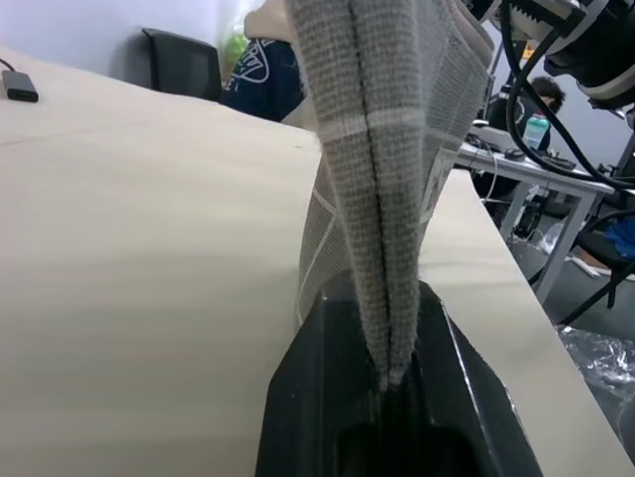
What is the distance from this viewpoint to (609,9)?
253 millimetres

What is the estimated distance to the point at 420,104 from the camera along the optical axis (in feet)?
0.202

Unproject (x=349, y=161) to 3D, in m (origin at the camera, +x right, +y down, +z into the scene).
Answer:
(0.004, -0.010, 0.061)

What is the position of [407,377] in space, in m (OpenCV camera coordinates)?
(0.012, 0.019, 0.062)

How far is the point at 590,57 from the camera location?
0.270m

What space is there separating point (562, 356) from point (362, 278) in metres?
0.222

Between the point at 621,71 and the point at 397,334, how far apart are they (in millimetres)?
298

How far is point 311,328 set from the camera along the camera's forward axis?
6.8 centimetres

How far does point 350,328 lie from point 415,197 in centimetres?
2.1

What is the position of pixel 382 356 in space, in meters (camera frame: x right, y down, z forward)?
(0.009, 0.016, 0.062)

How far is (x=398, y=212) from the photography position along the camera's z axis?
6.1cm

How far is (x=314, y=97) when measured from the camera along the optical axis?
0.200ft

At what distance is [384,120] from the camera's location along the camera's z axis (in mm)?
60

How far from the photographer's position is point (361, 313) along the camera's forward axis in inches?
2.72

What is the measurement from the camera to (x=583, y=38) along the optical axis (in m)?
0.262

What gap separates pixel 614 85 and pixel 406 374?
299mm

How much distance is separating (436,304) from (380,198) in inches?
0.87
